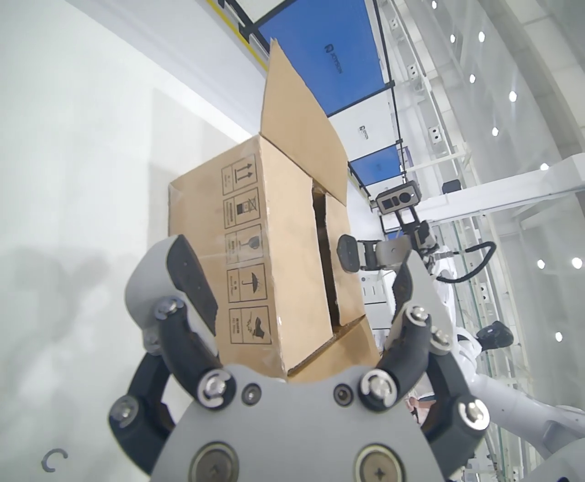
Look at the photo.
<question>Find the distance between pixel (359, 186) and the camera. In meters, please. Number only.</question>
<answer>5.03</answer>
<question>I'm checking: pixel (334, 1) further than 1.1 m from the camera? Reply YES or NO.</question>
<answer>YES</answer>
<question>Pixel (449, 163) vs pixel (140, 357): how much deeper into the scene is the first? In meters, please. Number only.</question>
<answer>5.27</answer>
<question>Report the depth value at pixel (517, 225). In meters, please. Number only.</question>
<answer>5.13</answer>
